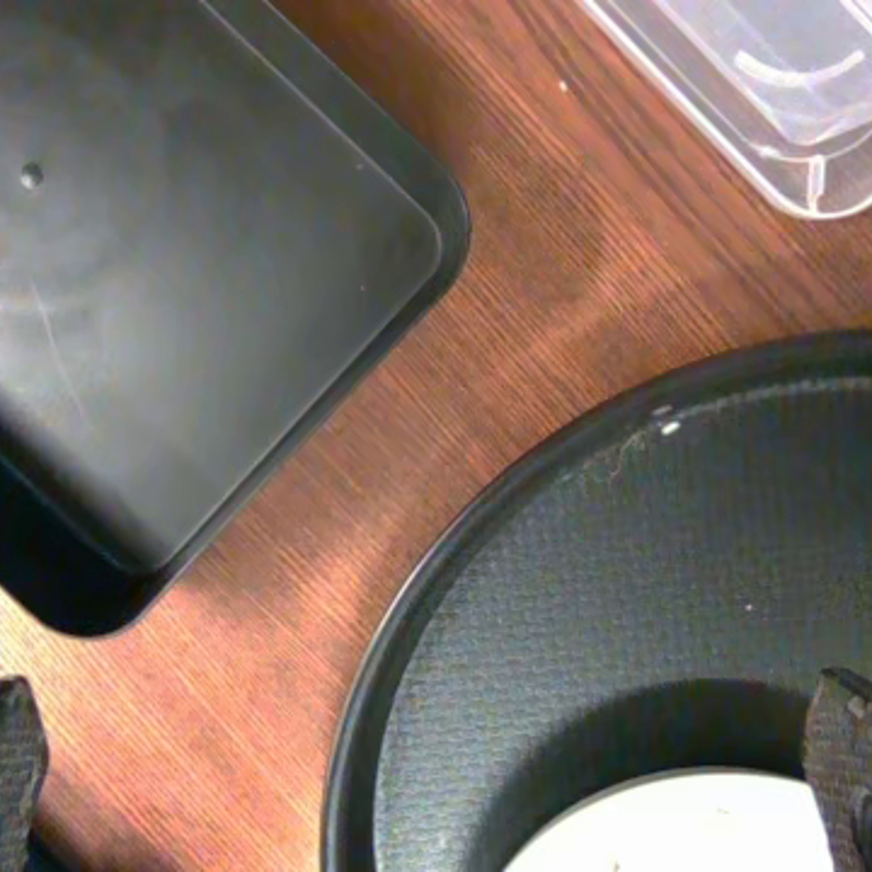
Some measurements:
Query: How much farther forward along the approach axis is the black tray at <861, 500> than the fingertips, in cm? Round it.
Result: 16 centimeters.
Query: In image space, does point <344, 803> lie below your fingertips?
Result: Yes.
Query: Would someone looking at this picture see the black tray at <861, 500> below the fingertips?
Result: No.
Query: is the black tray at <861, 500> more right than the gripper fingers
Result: Yes.
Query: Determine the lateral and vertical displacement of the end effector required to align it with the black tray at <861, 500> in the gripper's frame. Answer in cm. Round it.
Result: Right: 15 centimeters, down: 6 centimeters.
